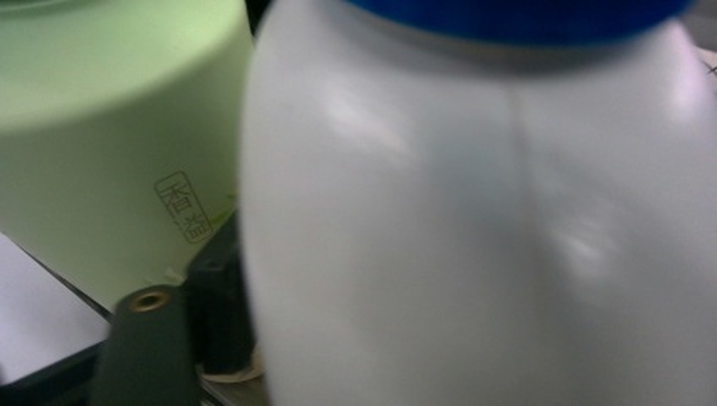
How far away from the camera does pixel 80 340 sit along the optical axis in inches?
8.47

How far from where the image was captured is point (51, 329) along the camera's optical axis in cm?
21.9

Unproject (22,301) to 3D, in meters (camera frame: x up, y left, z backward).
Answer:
(-0.062, 0.210, -0.229)

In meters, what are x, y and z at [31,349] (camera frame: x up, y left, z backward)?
(-0.085, 0.189, -0.212)

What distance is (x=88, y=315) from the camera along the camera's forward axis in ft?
0.737

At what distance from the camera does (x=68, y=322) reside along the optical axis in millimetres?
222

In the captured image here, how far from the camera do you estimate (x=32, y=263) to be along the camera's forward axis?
24.5 cm

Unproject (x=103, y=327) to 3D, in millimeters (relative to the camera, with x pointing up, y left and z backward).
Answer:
(-76, 154, -221)

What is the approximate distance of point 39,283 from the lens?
0.776 feet

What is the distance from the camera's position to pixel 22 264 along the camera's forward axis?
0.802 feet

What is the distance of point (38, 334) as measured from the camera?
217 millimetres

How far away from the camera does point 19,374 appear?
20.4 cm
